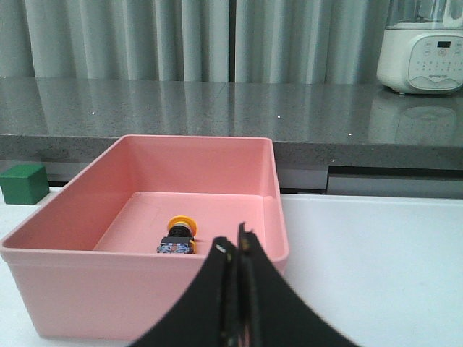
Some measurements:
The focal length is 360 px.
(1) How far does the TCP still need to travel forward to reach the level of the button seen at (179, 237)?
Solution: about 267 millimetres
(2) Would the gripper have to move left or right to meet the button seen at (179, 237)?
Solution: left
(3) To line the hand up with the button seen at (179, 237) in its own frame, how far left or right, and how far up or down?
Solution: left by 65 millimetres / down by 158 millimetres
